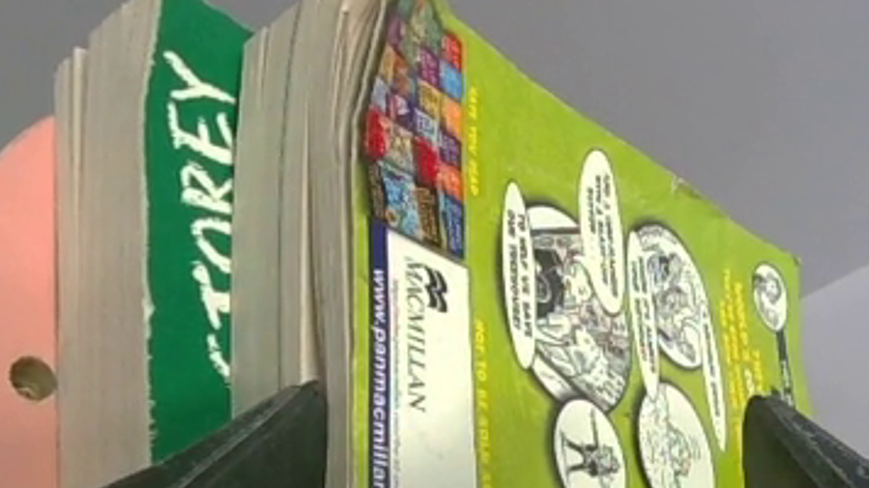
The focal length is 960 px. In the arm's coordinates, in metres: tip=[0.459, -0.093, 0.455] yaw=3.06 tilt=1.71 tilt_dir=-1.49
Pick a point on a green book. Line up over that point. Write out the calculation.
Green book: pixel (184, 220)
Going straight down, the gripper lands at: (421, 479)
Offset right in the image: about -0.049 m
Offset up in the image: about 0.039 m
Image right, in the arm's axes = (cos(yaw), sin(yaw)) = (cos(3.06), sin(3.06)) = (-0.997, 0.082)
Image up, in the arm's axes = (-sin(yaw), cos(yaw)) = (-0.082, -0.997)
Move = offset right * image right + offset up * image up = -0.049 * (-0.997, 0.082) + 0.039 * (-0.082, -0.997) = (0.046, -0.043) m
Target = tip + move = (0.459, -0.093) + (0.046, -0.043) = (0.505, -0.136) m
Length of the move = sqrt(0.046^2 + (-0.043)^2) = 0.063 m
Lined up to begin with (within 0.02 m)? 0.063 >= 0.02, so no
